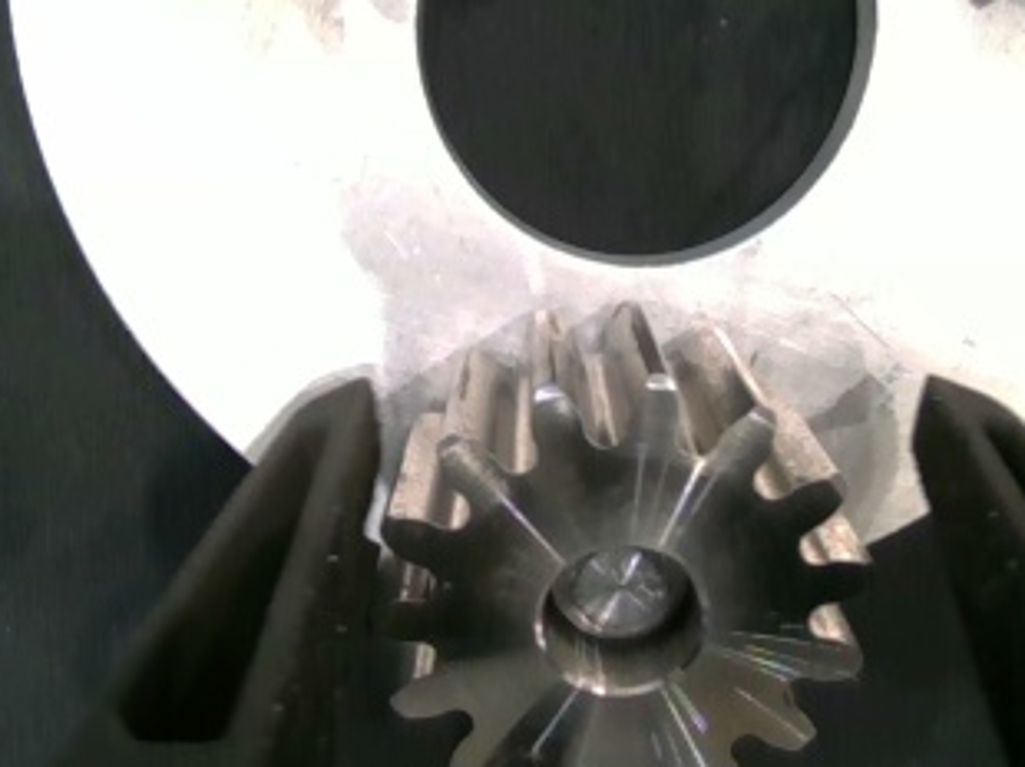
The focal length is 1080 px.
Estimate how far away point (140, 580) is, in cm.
14.7
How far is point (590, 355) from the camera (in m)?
0.119
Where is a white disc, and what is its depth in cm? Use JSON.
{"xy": [309, 259], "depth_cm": 12.4}
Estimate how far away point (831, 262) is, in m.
0.125
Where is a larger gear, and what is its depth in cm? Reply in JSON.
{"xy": [623, 563], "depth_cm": 10.8}
